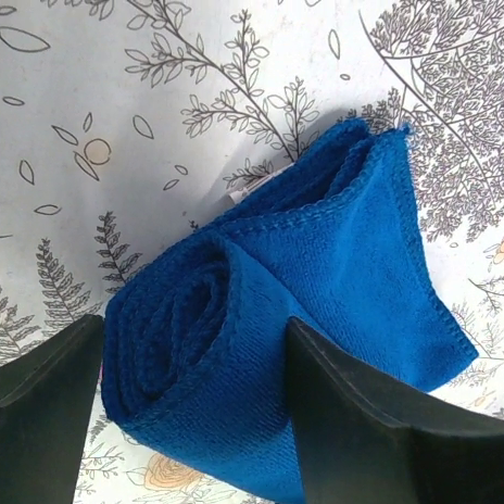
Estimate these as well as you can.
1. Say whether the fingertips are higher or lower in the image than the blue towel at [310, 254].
lower
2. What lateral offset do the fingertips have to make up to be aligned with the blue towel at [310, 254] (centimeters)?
3.8 to the right
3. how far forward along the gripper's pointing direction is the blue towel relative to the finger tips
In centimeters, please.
1.8
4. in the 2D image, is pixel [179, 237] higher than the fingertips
yes
